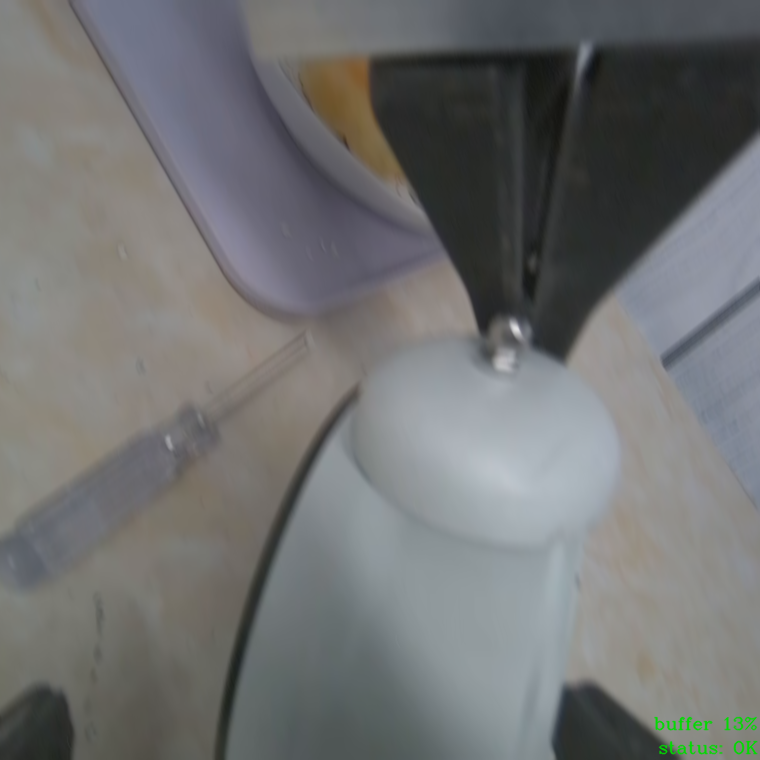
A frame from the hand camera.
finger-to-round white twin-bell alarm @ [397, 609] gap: 2.4 cm
